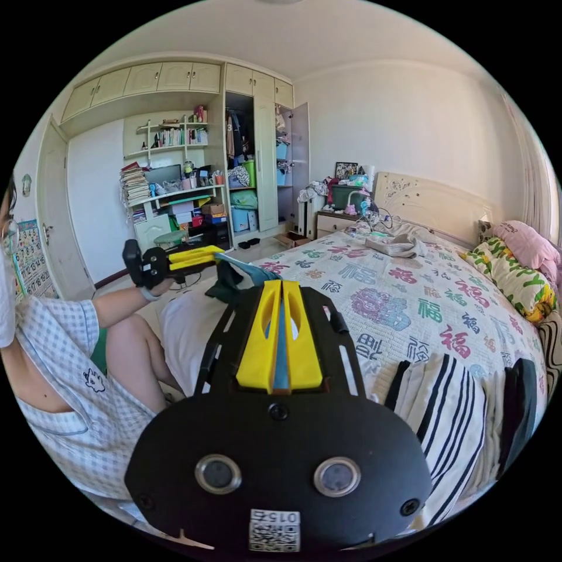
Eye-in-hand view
distance from the surface at x=380, y=264 to the surface at x=225, y=232 is roughly 1.96 m
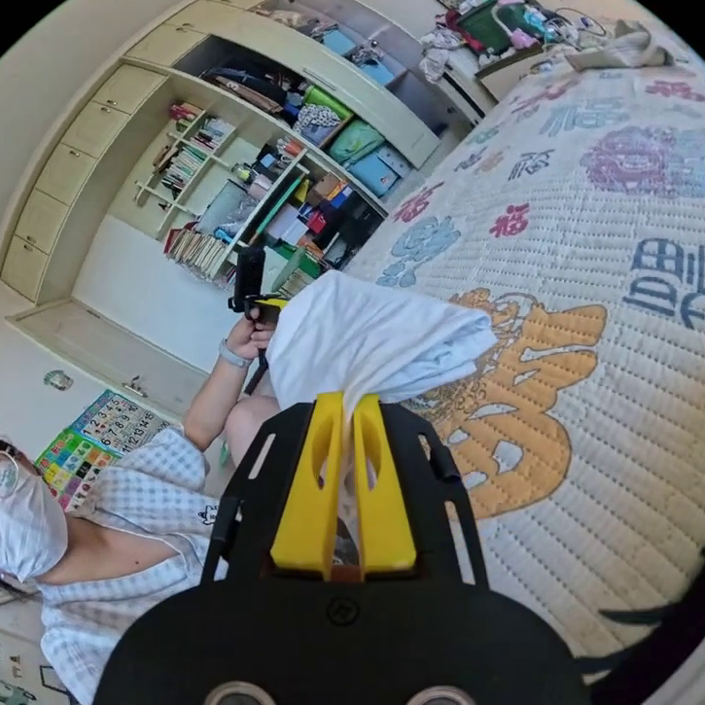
distance from the surface at x=427, y=286 to the surface at x=152, y=394 is roughly 2.18 m
